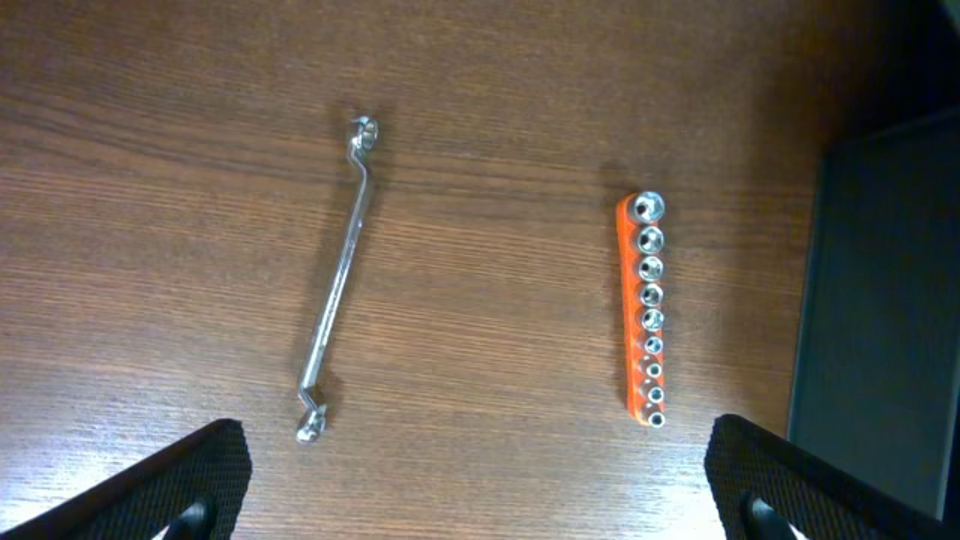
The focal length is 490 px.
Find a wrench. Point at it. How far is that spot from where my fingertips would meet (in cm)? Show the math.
Where the fingertips would meet: at (476, 443), depth: about 9.5 cm
Wrench: at (362, 141), depth: about 24.0 cm
Ahead = object depth - fingertip depth = 24.0 - 9.5 = 14.5 cm
Right of the fingertips: about -5.8 cm
Down from the fingertips: about -9.8 cm
Straight-line distance = sqrt(ahead^2 + right^2 + down^2) = sqrt(14.5^2 + (-5.8)^2 + (-9.8)^2) = 18.4 cm
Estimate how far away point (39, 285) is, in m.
0.24
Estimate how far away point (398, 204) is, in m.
0.25
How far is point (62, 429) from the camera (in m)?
0.24
